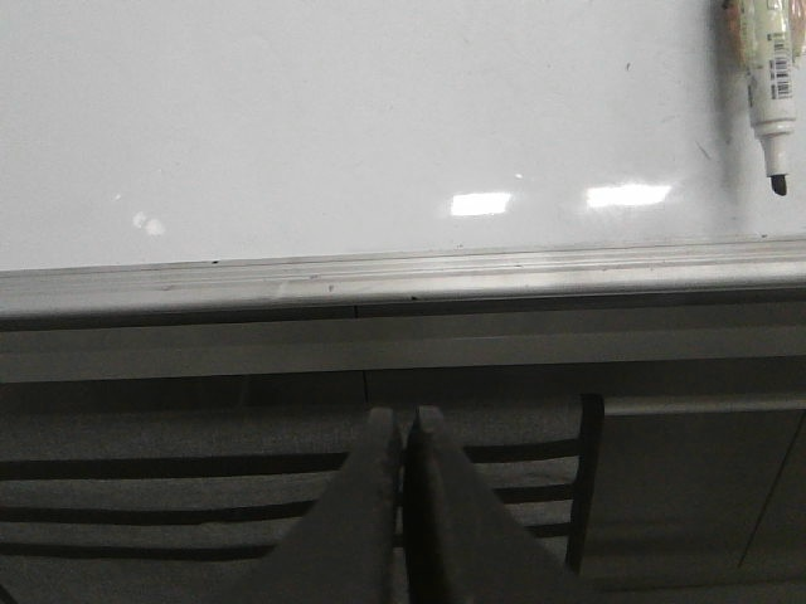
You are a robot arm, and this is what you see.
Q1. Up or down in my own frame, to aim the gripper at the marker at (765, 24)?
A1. up

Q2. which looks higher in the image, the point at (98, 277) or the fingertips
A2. the point at (98, 277)

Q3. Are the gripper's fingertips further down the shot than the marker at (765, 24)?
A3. yes

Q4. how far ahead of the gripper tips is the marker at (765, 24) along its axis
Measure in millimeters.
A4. 143 mm

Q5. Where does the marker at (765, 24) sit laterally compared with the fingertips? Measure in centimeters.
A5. 13.2 cm right

